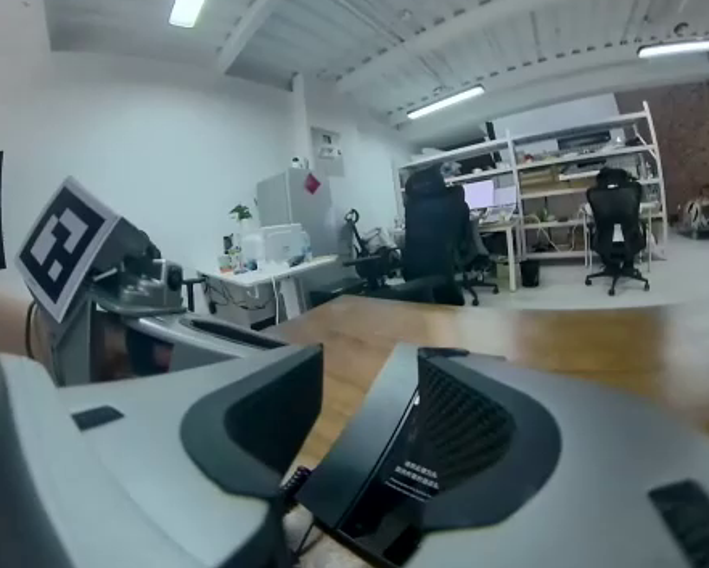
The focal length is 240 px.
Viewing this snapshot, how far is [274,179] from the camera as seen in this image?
80.01 inches

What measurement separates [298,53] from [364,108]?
1507mm

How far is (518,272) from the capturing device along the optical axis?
8.413ft

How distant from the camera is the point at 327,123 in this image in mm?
2594

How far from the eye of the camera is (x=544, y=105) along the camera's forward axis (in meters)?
2.51

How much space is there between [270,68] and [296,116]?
678 mm

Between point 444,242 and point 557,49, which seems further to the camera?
point 557,49

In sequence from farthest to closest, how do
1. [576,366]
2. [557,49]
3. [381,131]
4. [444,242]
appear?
[381,131] → [557,49] → [444,242] → [576,366]

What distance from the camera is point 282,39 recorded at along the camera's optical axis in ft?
5.28

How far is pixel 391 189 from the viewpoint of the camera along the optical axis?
3.78m

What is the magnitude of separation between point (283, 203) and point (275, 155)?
871 millimetres

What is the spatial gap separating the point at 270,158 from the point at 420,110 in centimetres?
222.7

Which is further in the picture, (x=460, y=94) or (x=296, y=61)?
(x=460, y=94)

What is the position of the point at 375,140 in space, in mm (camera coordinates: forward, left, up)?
(3375, -318, 2251)

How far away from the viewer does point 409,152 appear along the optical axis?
163.52 inches

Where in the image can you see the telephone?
(401, 473)

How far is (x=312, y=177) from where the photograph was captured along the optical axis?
210.3 cm

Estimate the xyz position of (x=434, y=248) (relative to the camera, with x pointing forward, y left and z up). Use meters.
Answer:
(1.179, -0.408, 0.171)
